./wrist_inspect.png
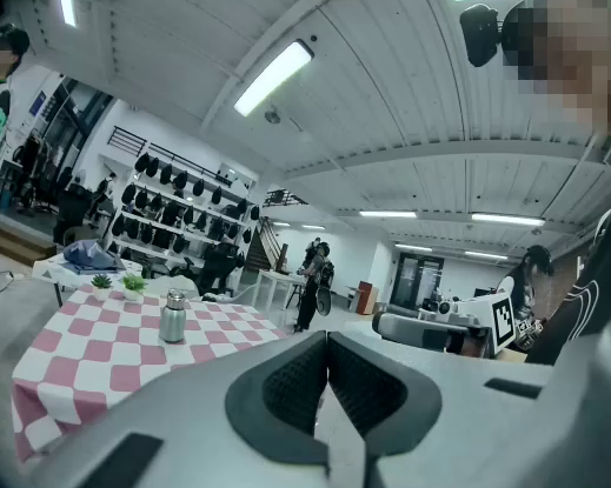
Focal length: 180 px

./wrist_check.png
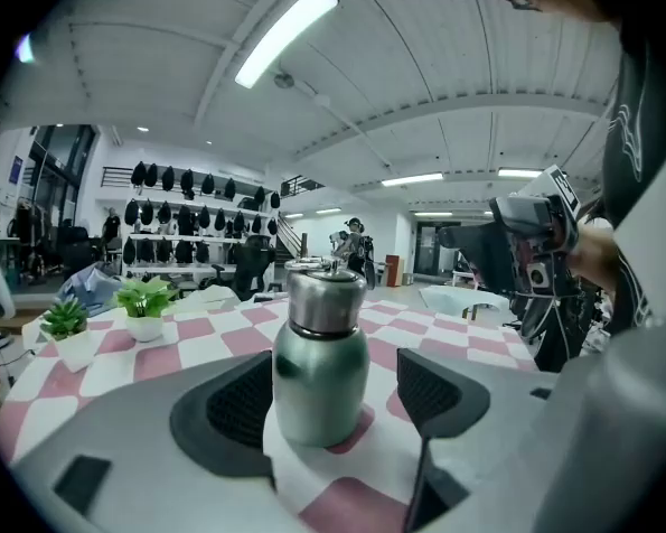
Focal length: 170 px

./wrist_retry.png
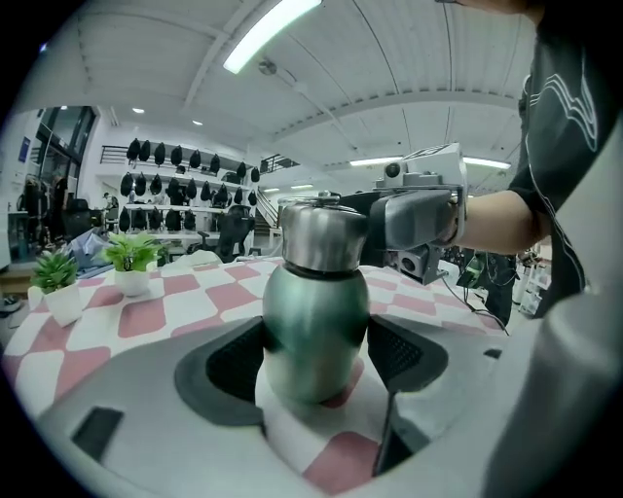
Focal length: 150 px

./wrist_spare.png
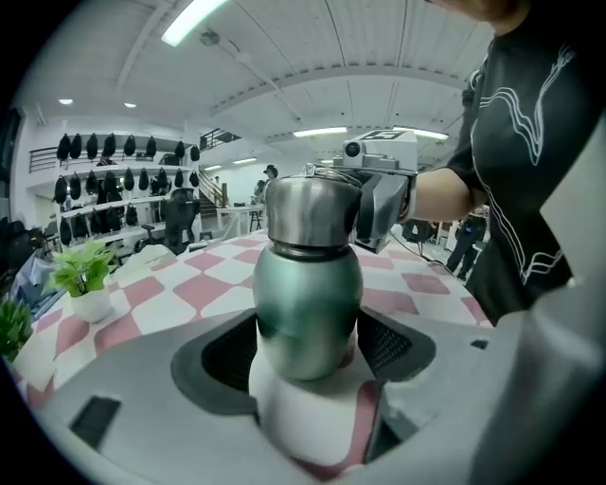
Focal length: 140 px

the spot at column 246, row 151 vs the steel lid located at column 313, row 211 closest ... the steel lid located at column 313, row 211
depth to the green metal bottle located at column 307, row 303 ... 6 cm
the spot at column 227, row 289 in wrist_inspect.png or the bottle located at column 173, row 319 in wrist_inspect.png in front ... the bottle located at column 173, row 319 in wrist_inspect.png
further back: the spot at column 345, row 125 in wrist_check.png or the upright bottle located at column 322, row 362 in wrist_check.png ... the spot at column 345, row 125 in wrist_check.png
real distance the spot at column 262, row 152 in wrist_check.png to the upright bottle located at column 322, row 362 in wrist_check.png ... 363 cm
